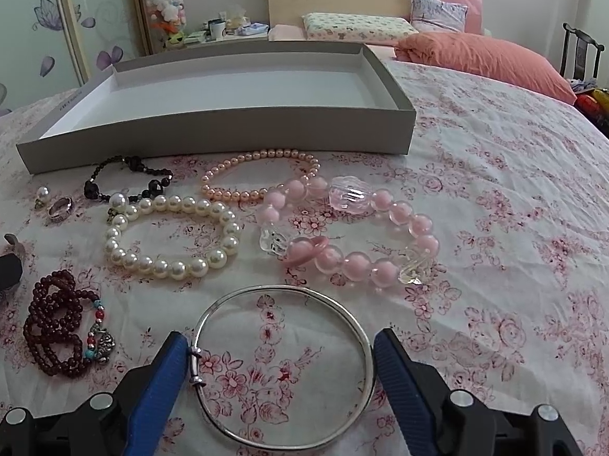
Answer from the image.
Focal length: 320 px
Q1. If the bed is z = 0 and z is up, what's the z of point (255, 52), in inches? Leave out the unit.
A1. 0.9

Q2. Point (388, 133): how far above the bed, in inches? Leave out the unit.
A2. 0.7

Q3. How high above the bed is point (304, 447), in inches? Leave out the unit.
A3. 0.0

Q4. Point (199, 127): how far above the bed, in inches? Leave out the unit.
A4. 1.0

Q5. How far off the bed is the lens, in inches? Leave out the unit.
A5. 4.7

